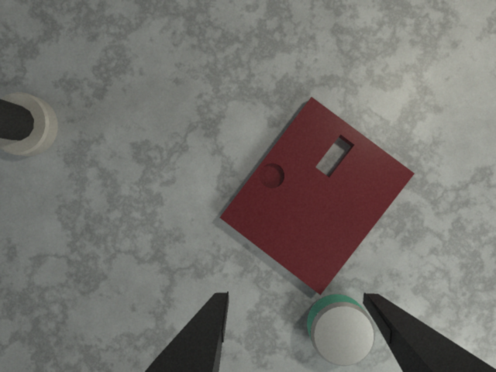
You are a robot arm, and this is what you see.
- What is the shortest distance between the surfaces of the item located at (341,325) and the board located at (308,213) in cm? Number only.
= 0.9
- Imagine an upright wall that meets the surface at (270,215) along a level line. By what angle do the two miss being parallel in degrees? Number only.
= 90
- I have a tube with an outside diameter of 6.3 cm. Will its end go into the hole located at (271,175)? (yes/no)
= No
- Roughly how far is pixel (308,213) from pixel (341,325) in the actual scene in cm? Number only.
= 15.1
